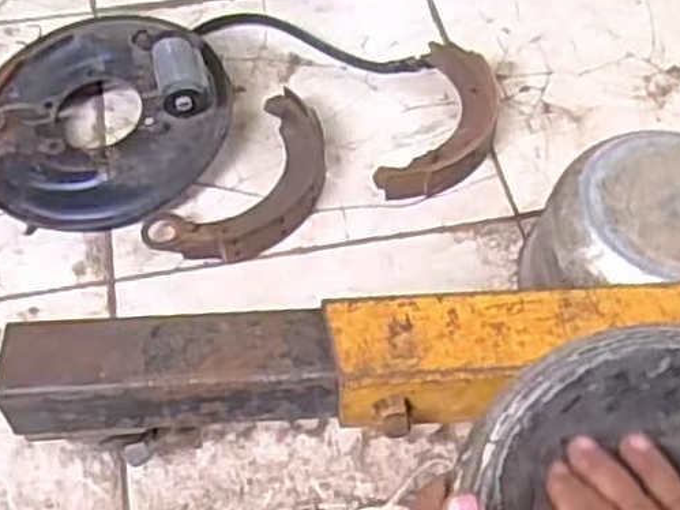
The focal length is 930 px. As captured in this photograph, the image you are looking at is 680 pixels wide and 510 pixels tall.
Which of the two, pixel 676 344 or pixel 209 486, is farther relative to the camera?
pixel 209 486

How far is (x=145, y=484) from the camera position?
2.491 feet

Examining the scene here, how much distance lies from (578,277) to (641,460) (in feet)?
1.124

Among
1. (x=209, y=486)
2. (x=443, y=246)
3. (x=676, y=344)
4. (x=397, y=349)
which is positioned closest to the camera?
(x=676, y=344)

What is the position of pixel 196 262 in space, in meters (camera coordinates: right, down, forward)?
(-0.136, 0.007, 0.885)

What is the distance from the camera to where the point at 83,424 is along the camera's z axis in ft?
2.185

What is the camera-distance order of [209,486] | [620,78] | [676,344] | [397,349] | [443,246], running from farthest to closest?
1. [620,78]
2. [443,246]
3. [209,486]
4. [397,349]
5. [676,344]

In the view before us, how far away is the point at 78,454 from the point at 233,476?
0.131m

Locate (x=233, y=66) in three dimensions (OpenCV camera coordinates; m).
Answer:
(-0.119, -0.212, 1.044)

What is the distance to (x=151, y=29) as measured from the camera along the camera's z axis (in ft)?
3.222

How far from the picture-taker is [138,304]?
86.2cm

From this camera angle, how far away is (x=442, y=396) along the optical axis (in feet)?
2.129

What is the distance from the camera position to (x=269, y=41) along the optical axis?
1064mm

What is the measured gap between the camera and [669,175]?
79.4 cm

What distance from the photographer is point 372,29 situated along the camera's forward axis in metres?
1.085

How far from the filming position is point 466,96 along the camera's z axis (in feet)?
3.275

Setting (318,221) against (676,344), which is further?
(318,221)

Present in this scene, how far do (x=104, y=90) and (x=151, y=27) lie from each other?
9.2cm

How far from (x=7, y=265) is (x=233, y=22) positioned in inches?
15.34

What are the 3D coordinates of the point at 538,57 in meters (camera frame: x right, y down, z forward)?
(0.228, -0.226, 1.058)

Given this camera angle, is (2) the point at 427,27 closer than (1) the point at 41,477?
No

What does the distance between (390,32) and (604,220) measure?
42.2cm

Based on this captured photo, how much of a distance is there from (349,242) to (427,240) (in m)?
0.077
